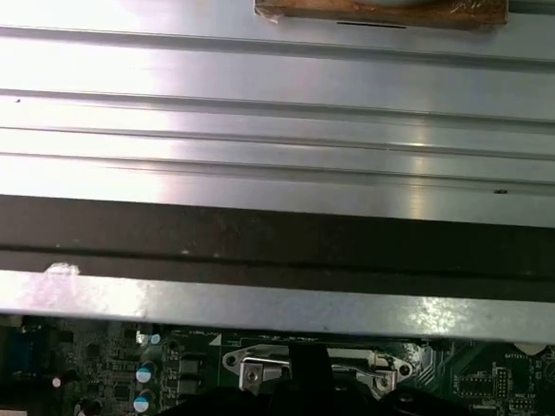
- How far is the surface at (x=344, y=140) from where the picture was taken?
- The camera is 24.1 cm from the surface at (x=344, y=140).
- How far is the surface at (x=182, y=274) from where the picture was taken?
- The camera is 5.9 cm from the surface at (x=182, y=274).
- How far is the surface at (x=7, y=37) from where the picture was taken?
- The camera is 24.1 cm from the surface at (x=7, y=37).
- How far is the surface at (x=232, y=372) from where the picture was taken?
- The camera is 20.2 cm from the surface at (x=232, y=372).
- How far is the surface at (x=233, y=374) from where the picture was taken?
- The camera is 20.2 cm from the surface at (x=233, y=374).
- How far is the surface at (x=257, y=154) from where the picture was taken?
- The camera is 24.2 cm from the surface at (x=257, y=154).
